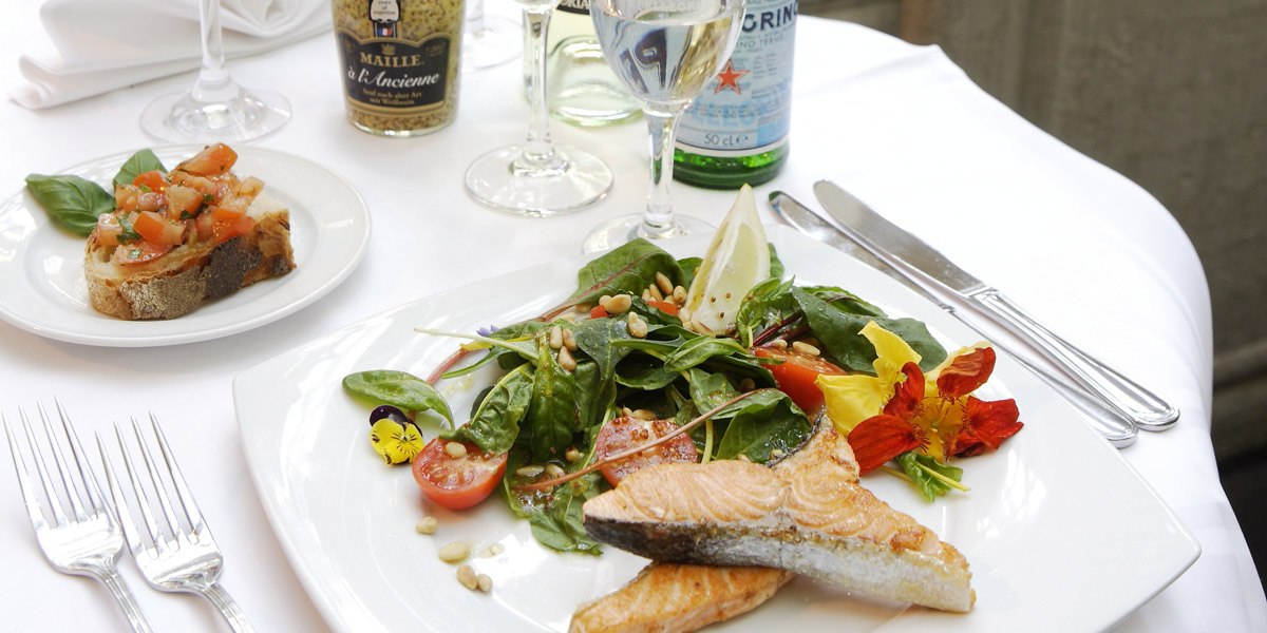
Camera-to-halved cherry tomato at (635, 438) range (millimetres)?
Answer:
From where the picture was taken, the halved cherry tomato at (635, 438) is about 675 mm away.
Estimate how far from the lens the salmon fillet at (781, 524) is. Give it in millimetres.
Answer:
The salmon fillet at (781, 524) is at a depth of 599 mm.
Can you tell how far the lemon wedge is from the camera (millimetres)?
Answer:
Along the camera's viewing axis, the lemon wedge is 742 mm out.
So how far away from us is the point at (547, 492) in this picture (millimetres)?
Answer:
The point at (547, 492) sits 663 mm from the camera.
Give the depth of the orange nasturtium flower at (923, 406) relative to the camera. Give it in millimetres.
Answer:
The camera is separated from the orange nasturtium flower at (923, 406) by 676 mm.
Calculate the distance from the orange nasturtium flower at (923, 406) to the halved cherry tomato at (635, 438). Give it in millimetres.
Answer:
The 3D distance between the orange nasturtium flower at (923, 406) and the halved cherry tomato at (635, 438) comes to 112 mm.
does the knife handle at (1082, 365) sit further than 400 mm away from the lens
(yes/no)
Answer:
yes
